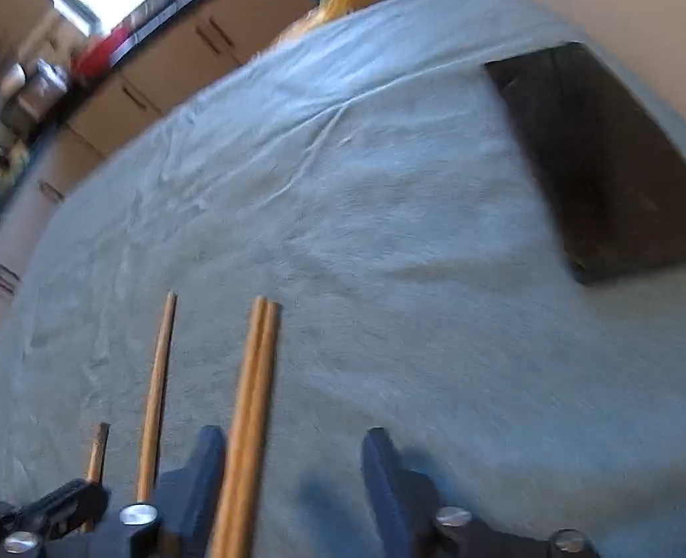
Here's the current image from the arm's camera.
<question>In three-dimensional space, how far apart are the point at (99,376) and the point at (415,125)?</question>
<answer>0.263 m</answer>
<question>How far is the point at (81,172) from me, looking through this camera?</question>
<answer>1.346 m</answer>
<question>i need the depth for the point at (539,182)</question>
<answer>0.164 m</answer>
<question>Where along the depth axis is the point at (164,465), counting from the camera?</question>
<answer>0.173 m</answer>
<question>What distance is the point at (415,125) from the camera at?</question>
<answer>0.228 m</answer>
